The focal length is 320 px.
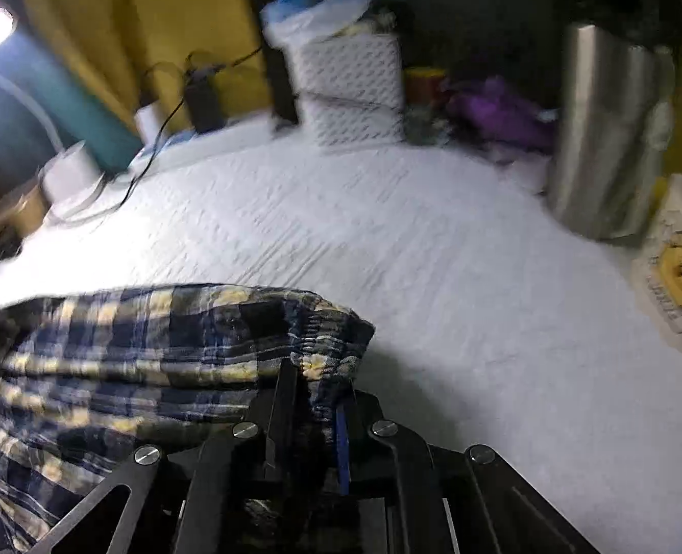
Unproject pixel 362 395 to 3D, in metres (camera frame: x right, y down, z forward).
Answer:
(0.008, 0.039, 0.098)

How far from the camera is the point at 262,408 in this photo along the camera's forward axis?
86 millimetres

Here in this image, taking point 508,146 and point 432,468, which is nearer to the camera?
point 432,468

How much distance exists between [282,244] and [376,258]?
0.193 feet

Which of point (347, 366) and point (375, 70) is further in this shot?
point (375, 70)

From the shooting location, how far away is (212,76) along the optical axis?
29.4 cm

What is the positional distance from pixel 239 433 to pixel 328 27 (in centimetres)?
28.7

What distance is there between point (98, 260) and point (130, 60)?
288 millimetres

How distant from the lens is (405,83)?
0.315m

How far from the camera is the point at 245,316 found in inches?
4.55

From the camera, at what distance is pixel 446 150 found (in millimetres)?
255

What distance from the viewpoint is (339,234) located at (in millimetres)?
189

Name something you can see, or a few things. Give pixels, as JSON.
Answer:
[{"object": "steel tumbler", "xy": [607, 134]}]

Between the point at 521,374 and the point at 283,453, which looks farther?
the point at 521,374

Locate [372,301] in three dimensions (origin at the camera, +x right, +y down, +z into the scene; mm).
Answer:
(15, 12, 151)

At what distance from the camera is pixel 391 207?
0.203 metres

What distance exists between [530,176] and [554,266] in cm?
10.1

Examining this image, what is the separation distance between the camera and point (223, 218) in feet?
0.715
